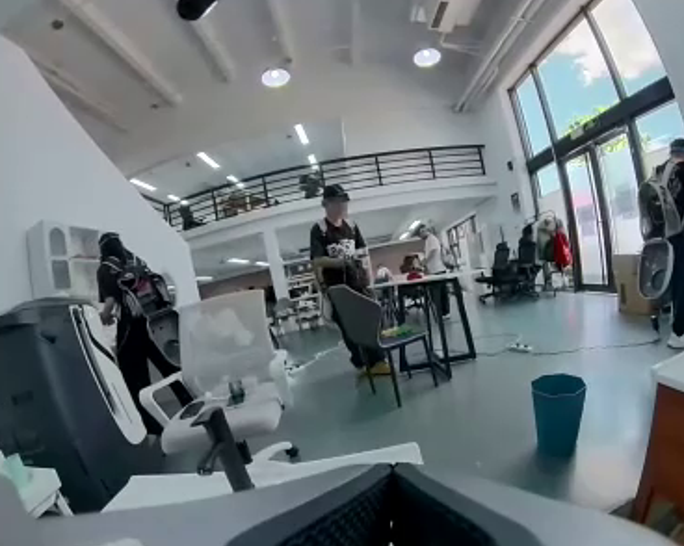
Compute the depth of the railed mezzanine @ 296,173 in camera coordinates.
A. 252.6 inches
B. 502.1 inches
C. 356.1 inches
A

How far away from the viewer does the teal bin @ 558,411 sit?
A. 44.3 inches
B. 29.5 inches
B

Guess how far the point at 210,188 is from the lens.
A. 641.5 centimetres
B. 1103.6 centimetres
A

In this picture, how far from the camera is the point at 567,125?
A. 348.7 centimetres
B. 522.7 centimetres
A

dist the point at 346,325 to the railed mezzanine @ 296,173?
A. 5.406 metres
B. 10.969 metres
A

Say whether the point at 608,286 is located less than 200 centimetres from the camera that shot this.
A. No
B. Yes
A

